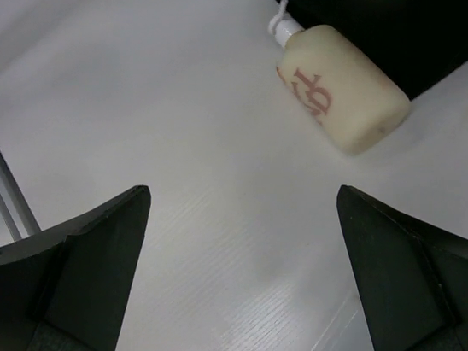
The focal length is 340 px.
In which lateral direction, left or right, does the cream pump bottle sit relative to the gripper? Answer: right
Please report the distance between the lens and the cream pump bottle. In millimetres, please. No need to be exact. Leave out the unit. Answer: 289
